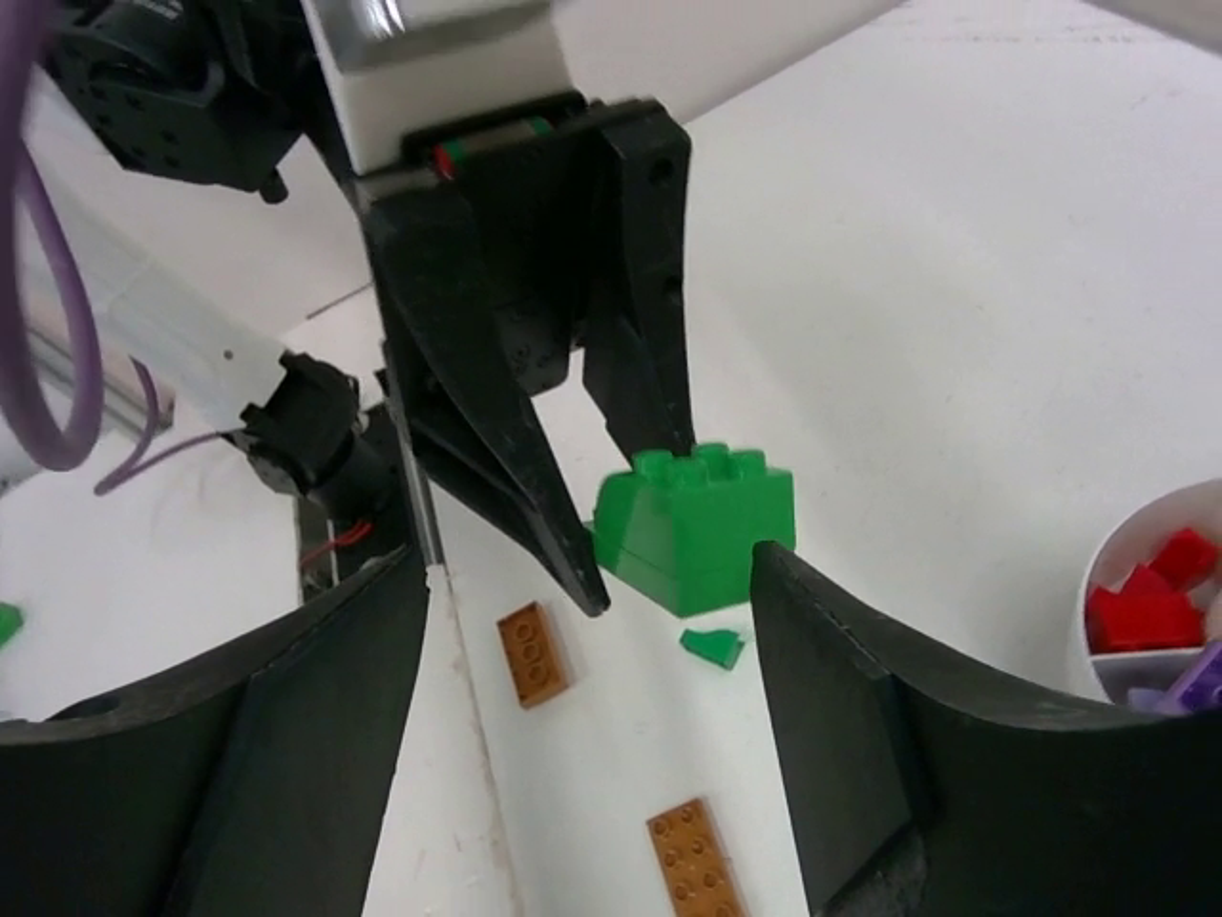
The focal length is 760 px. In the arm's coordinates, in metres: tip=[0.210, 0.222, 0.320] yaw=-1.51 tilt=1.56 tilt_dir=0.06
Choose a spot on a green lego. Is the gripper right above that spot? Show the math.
Green lego: pixel (680, 524)
Going straight down, the gripper lands at: (809, 864)
Offset right in the picture ~ 0.015 m (as if seen from straight overhead; perspective puts the point's pixel left of the landing spot)
Offset up in the picture ~ 0.016 m
Picture right, in the arm's axes = (cos(yaw), sin(yaw)) = (cos(-1.51), sin(-1.51)) = (0.061, -0.998)
Picture up, in the arm's axes = (-sin(yaw), cos(yaw)) = (0.998, 0.061)
Move = offset right * picture right + offset up * picture up = 0.015 * (0.061, -0.998) + 0.016 * (0.998, 0.061) = (0.017, -0.014) m
New position = tip + move = (0.210, 0.222) + (0.017, -0.014) = (0.227, 0.208) m
Distance to move = sqrt(0.017**2 + (-0.014)**2) = 0.022 m
Lined up (within 0.02 m)? 0.022 >= 0.02, so no
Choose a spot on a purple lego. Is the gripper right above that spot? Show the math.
Purple lego: pixel (1194, 692)
Going straight down, the gripper lands at: (809, 864)
Offset right in the picture ~ 0.150 m
Offset up in the picture ~ 0.018 m
Picture right, in the arm's axes = (cos(yaw), sin(yaw)) = (cos(-1.51), sin(-1.51)) = (0.061, -0.998)
Picture up, in the arm's axes = (-sin(yaw), cos(yaw)) = (0.998, 0.061)
Move = offset right * picture right + offset up * picture up = 0.150 * (0.061, -0.998) + 0.018 * (0.998, 0.061) = (0.027, -0.149) m
New position = tip + move = (0.210, 0.222) + (0.027, -0.149) = (0.237, 0.073) m
Distance to move = sqrt(0.027**2 + (-0.149)**2) = 0.151 m
Lined up (within 0.02 m)? 0.151 >= 0.02, so no
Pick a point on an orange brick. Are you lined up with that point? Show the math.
Orange brick: pixel (537, 667)
Going straight down, the gripper lands at: (809, 864)
Offset right in the picture ~ -0.150 m
Offset up in the picture ~ 0.123 m
Picture right, in the arm's axes = (cos(yaw), sin(yaw)) = (cos(-1.51), sin(-1.51)) = (0.061, -0.998)
Picture up, in the arm's axes = (-sin(yaw), cos(yaw)) = (0.998, 0.061)
Move = offset right * picture right + offset up * picture up = -0.150 * (0.061, -0.998) + 0.123 * (0.998, 0.061) = (0.114, 0.157) m
New position = tip + move = (0.210, 0.222) + (0.114, 0.157) = (0.324, 0.379) m
Distance to move = sqrt(0.114**2 + 0.157**2) = 0.194 m
Lined up (within 0.02 m)? 0.194 >= 0.02, so no
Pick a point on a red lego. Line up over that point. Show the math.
Red lego: pixel (1186, 562)
Going straight down, the gripper lands at: (809, 864)
Offset right in the picture ~ 0.191 m
Offset up in the picture ~ 0.092 m
Picture right, in the arm's axes = (cos(yaw), sin(yaw)) = (cos(-1.51), sin(-1.51)) = (0.061, -0.998)
Picture up, in the arm's axes = (-sin(yaw), cos(yaw)) = (0.998, 0.061)
Move = offset right * picture right + offset up * picture up = 0.191 * (0.061, -0.998) + 0.092 * (0.998, 0.061) = (0.103, -0.185) m
New position = tip + move = (0.210, 0.222) + (0.103, -0.185) = (0.313, 0.037) m
Distance to move = sqrt(0.103**2 + (-0.185)**2) = 0.212 m
Lined up to begin with (within 0.02 m)? 0.212 >= 0.02, so no
